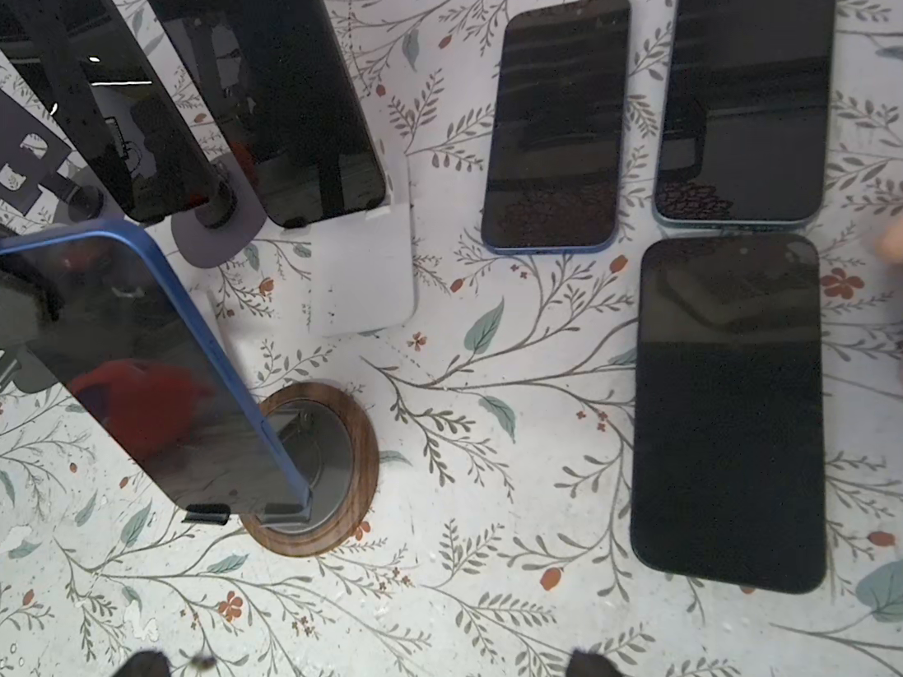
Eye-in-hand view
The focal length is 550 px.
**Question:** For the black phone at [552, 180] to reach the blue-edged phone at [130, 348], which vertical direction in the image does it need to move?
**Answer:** down

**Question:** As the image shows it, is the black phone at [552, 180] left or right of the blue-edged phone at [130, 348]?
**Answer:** right

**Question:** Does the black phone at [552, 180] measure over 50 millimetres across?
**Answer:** yes

